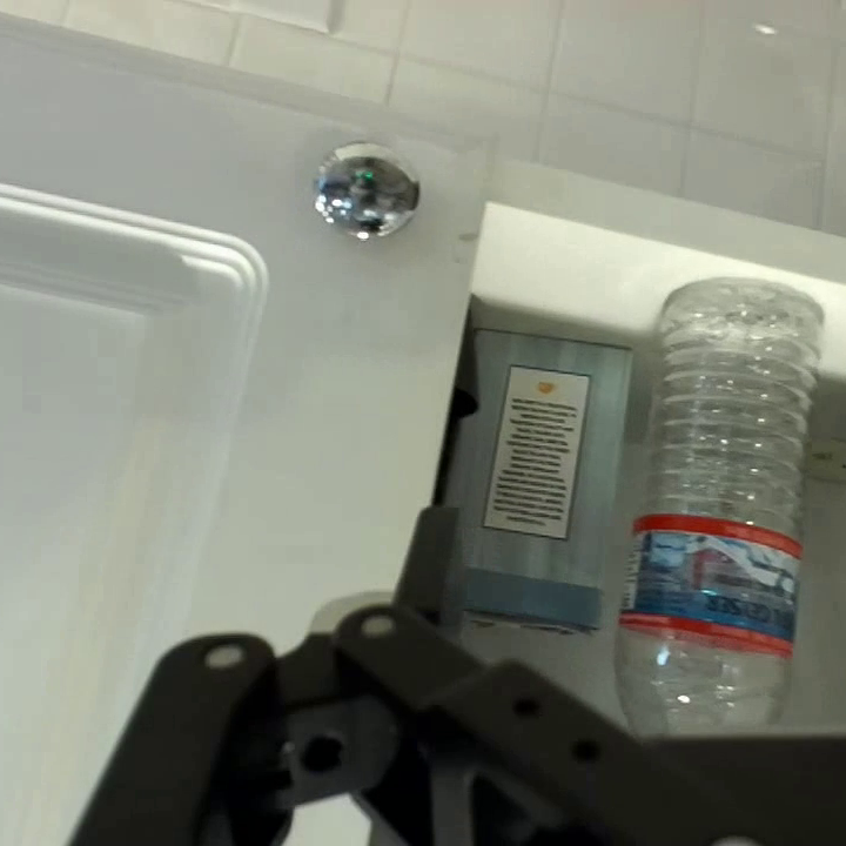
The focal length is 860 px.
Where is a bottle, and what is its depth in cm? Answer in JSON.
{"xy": [710, 585], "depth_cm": 29.1}
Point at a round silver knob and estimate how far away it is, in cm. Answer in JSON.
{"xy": [366, 180], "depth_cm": 25.6}
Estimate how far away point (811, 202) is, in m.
0.656
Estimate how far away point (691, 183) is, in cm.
64.1
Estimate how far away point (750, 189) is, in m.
0.649
